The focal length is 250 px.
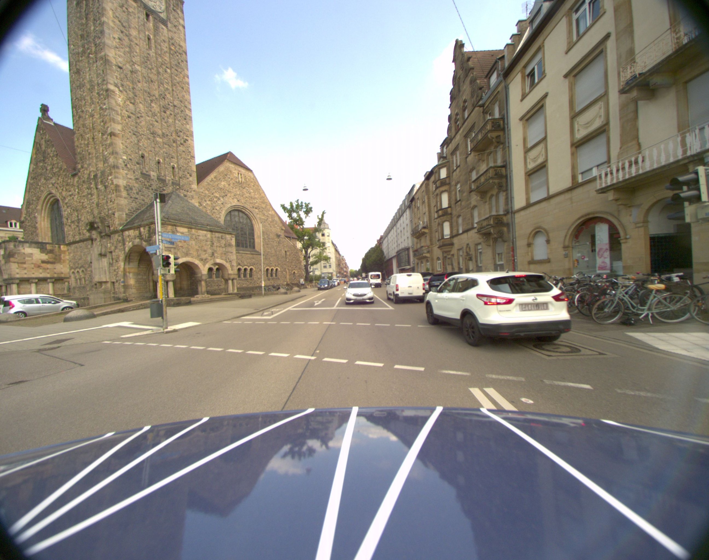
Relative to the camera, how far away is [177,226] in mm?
20296

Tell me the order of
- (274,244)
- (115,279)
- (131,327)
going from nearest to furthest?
1. (131,327)
2. (115,279)
3. (274,244)

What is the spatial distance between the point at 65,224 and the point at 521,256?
44.5 meters

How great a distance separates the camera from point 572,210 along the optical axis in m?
13.2

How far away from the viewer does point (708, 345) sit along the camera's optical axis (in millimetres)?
4668

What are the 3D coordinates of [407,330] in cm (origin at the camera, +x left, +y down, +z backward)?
(-162, 150, -775)

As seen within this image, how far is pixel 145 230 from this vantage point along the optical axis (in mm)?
19668

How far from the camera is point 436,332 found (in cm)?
726

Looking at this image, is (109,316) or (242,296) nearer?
(109,316)

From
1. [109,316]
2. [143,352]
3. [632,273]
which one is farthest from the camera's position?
[109,316]

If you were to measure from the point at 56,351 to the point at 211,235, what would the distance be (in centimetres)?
1649

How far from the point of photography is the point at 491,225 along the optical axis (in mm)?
19257

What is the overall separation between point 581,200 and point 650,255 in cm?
399

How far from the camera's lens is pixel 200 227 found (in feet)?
72.4

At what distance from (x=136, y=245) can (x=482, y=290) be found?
25797mm

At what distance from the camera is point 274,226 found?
134 feet

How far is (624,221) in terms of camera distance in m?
10.7

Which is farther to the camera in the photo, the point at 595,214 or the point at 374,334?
the point at 595,214

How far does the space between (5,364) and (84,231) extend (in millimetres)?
24819

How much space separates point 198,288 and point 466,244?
2639 cm

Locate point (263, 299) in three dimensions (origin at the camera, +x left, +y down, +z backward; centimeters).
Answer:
(904, 159, -2419)

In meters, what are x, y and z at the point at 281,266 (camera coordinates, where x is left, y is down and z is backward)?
(12.42, -2.67, -41.81)

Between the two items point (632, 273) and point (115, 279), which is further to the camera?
point (115, 279)
